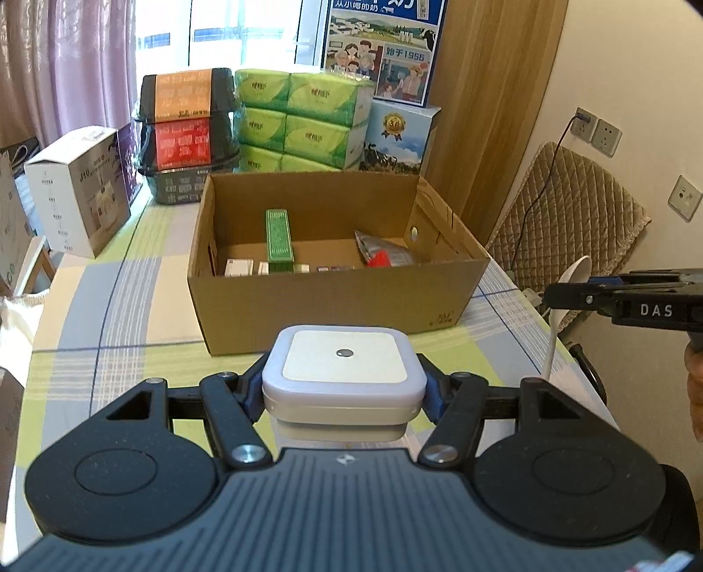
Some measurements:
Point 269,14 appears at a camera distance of 1.21 meters.
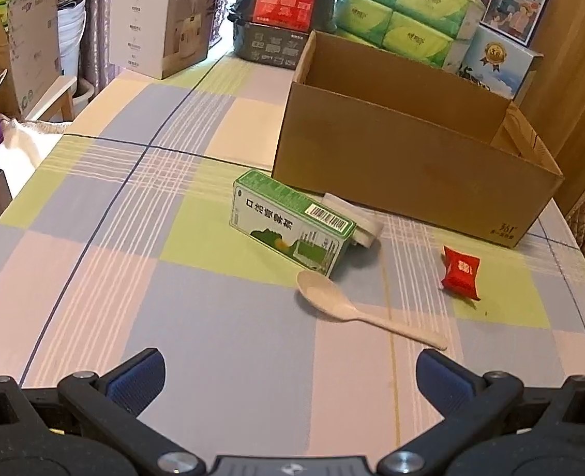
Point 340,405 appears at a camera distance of 0.28 meters.
